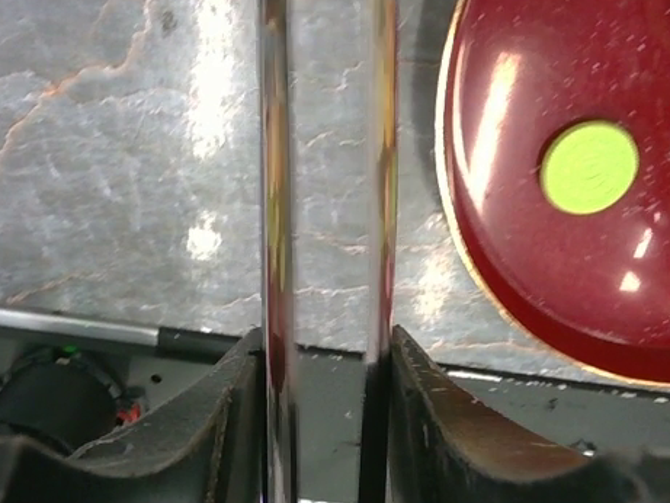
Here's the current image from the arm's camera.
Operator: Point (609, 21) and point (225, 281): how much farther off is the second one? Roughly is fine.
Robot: ~6 cm
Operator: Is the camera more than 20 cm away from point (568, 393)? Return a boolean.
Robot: True
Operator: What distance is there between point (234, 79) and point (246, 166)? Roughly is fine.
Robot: ~4 cm
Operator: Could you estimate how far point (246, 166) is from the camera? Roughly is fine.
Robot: ~28 cm
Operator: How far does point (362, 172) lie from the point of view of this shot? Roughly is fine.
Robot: ~28 cm
